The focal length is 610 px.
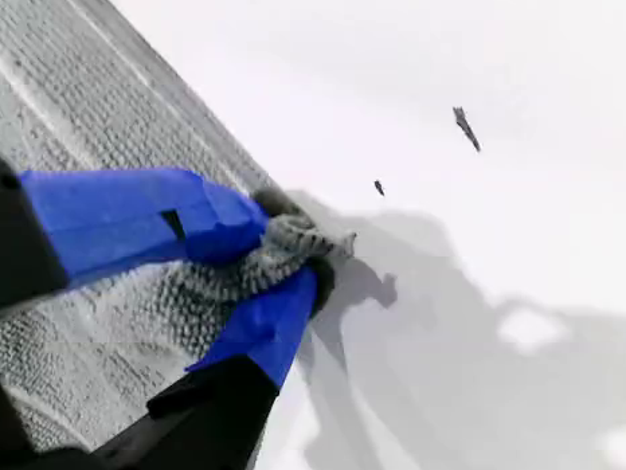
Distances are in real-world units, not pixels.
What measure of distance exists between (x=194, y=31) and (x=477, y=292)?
94 millimetres

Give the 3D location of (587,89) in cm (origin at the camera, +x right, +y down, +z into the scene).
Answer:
(5.1, -2.7, 10.8)

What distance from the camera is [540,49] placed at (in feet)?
0.363

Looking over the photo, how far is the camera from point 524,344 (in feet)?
0.411

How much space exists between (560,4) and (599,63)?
0.013 m

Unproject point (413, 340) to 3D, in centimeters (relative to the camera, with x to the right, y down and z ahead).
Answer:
(2.3, 2.4, 13.9)

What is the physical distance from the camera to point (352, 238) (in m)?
0.141

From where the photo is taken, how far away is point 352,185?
0.138 meters

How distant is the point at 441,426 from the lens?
0.460ft

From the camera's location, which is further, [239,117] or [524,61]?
[239,117]

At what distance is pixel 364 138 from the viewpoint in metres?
0.134

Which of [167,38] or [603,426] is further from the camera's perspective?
[167,38]

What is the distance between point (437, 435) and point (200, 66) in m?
0.107

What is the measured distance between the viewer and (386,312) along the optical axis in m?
0.142

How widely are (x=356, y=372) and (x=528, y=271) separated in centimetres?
5.1

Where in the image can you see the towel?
(46, 94)

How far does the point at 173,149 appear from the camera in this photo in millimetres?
158
